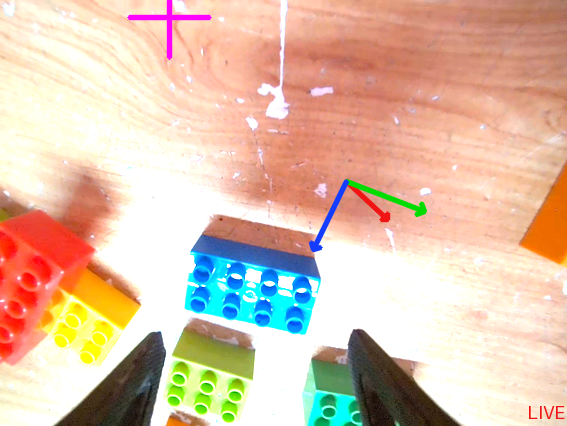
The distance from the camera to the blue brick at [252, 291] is 11.7cm.
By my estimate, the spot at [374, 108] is 11.4cm from the camera.
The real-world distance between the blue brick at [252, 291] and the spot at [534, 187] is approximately 14.3cm.
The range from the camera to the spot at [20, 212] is 12.1cm.
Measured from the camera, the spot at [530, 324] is 15.0cm away.
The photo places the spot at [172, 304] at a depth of 14.1cm.
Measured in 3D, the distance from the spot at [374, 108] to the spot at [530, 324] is 14.4cm.
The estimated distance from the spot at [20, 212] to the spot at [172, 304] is 10.0cm.
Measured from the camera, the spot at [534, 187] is 12.8cm away.
